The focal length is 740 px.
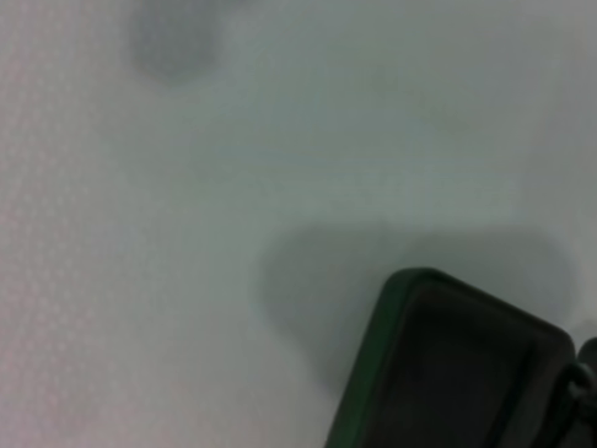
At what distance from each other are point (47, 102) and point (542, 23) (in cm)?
17.4

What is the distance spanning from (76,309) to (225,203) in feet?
0.167

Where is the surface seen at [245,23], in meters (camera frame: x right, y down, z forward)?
(-0.016, -0.061, 0.225)

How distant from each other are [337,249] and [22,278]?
9.1cm

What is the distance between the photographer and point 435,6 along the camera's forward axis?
251 mm

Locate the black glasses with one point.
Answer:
[575,399]

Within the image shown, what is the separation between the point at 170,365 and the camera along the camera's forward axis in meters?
0.219

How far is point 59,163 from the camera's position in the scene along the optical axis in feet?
0.676

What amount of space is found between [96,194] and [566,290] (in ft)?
0.552

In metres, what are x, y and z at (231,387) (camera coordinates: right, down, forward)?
(-0.020, 0.048, 0.222)

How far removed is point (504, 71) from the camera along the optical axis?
0.856ft

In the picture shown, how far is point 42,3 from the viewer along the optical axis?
8.07 inches

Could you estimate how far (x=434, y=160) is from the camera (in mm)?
249

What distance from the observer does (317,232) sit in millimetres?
233

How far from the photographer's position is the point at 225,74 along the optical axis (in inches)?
8.78
